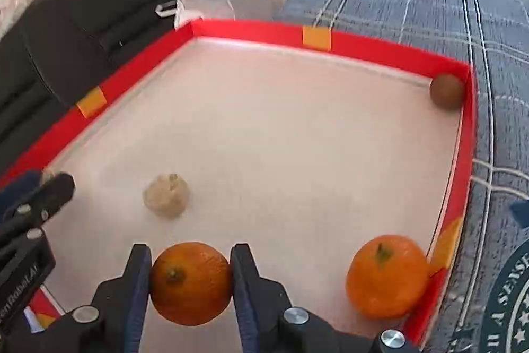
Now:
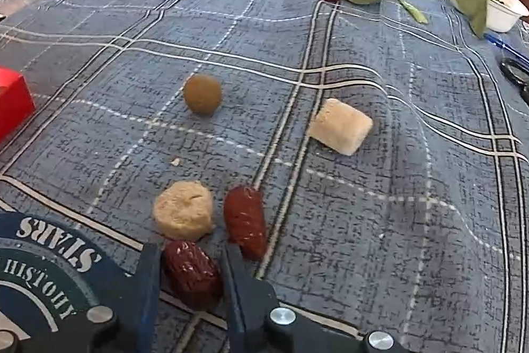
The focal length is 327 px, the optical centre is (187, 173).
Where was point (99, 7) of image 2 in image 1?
[403, 0]
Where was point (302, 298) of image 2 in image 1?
out of view
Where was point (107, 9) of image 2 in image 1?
[417, 4]
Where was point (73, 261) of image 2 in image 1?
out of view
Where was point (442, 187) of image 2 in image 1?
out of view
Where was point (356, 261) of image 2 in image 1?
out of view
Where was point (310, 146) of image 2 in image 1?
out of view
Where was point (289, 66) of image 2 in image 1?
out of view
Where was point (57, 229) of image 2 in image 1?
out of view
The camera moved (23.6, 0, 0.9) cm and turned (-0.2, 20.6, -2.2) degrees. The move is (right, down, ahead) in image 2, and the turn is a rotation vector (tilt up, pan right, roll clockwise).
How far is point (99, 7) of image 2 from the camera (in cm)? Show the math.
Match in image 1: (403, 0)
Lens distortion: too large to triangulate
Estimated depth ≈ 31.9 cm
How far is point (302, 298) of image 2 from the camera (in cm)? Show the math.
Match in image 1: out of view, so can't triangulate
Estimated depth ≈ 11.5 cm
